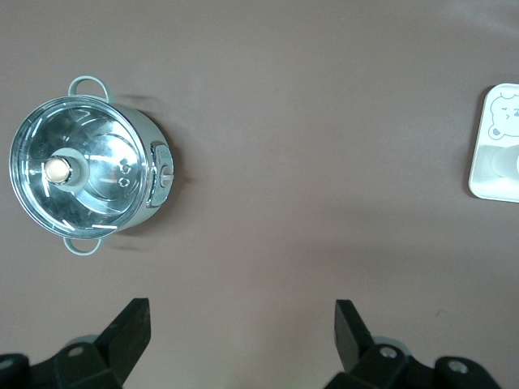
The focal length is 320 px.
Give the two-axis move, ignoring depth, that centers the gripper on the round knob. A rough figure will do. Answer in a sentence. That's 0.30 metres left and 0.08 metres up.
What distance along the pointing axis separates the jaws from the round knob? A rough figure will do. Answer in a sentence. It's 0.31 metres.
